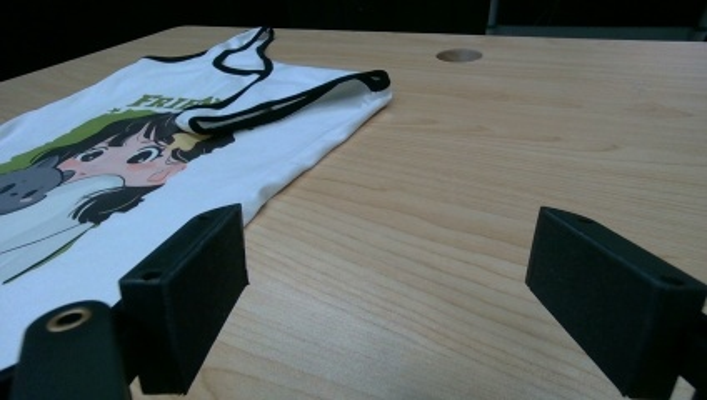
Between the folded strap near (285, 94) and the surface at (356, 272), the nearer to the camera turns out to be the surface at (356, 272).
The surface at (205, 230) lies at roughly 8 cm from the camera.
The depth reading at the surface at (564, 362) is 13 cm.
